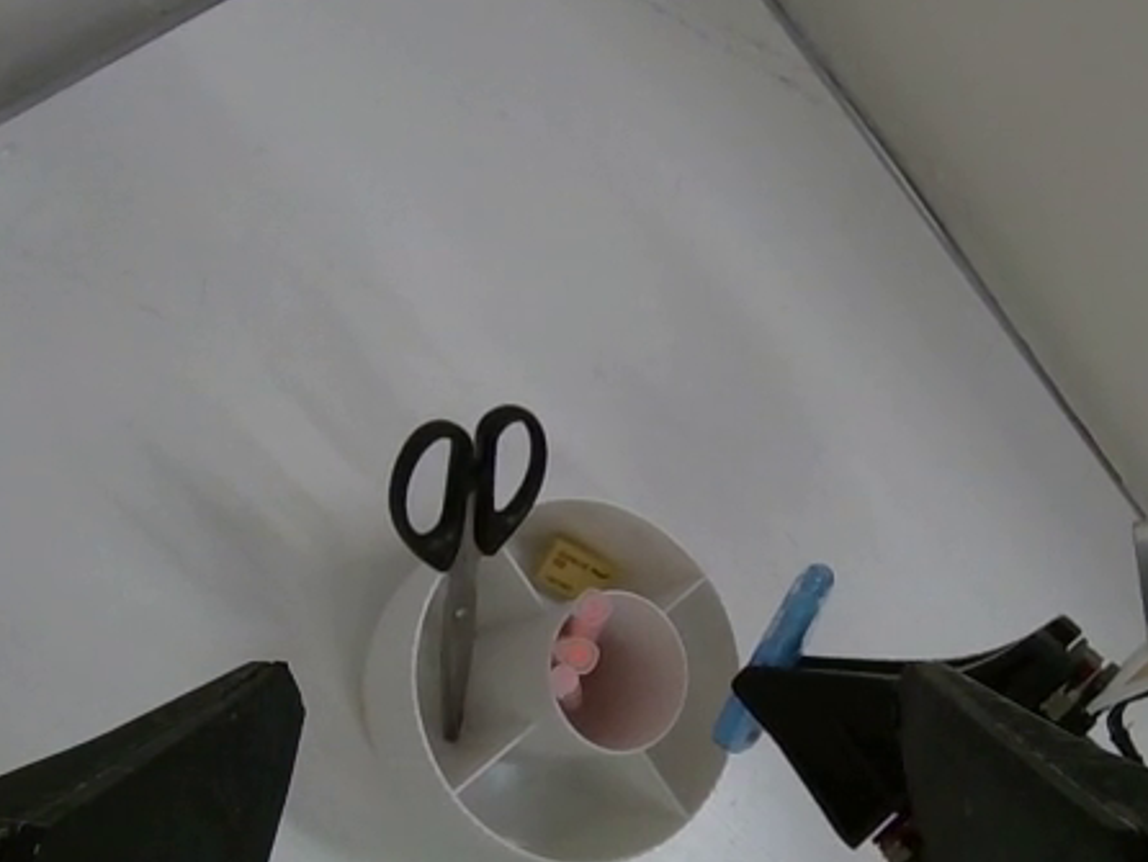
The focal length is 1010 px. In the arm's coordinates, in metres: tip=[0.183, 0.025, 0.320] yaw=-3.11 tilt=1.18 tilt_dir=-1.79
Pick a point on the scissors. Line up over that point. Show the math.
Scissors: at (441, 546)
Spot straight below the gripper: (240, 759)
Gap right in the picture ≈ 0.047 m
Gap up in the picture ≈ 0.073 m
Picture right, in the arm's axes = (cos(yaw), sin(yaw)) = (cos(-3.11), sin(-3.11)) = (-1.000, -0.032)
Picture up, in the arm's axes = (-sin(yaw), cos(yaw)) = (0.032, -1.000)
Move = gap right × picture right + gap up × picture up = 0.047 × (-1.000, -0.032) + 0.073 × (0.032, -1.000) = (-0.045, -0.075) m
New position = tip + move = (0.183, 0.025) + (-0.045, -0.075) = (0.138, -0.050) m
Distance to move = √((-0.045)² + (-0.075)²) = 0.087 m
Lined up already (within 0.02 m)? 0.087 ≥ 0.02, so no
